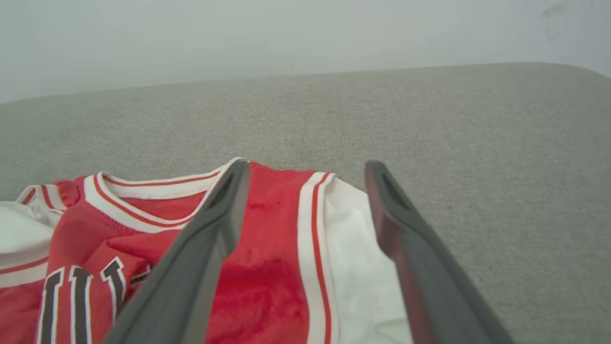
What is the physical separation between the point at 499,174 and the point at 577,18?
1.528 ft

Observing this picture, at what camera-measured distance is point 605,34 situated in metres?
0.47

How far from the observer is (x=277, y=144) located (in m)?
0.29

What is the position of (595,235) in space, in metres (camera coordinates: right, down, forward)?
(0.198, 0.044, 0.193)

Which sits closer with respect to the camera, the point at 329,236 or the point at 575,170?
the point at 329,236

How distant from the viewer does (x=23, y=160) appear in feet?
1.09

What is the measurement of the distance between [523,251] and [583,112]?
20.7 cm

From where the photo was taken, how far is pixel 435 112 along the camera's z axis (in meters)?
0.31

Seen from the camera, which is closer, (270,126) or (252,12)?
(270,126)

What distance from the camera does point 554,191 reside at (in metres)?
0.22

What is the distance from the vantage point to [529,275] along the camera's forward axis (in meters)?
0.18

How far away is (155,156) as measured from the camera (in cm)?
30.4

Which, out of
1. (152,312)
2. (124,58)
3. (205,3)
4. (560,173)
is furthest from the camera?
(124,58)

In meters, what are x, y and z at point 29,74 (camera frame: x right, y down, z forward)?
(-0.675, -0.235, 0.663)

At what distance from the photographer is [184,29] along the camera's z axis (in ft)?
1.81

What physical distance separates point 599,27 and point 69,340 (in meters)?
0.79

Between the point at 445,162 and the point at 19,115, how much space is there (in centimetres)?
62.0

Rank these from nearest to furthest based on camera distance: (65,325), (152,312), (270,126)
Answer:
(152,312) → (65,325) → (270,126)

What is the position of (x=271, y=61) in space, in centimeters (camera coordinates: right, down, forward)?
(-6.9, -22.6, 57.9)

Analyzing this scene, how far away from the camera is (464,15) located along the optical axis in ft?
1.58

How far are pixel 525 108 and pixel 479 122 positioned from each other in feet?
0.20

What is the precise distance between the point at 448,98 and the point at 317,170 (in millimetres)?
187

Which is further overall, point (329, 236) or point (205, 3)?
point (205, 3)
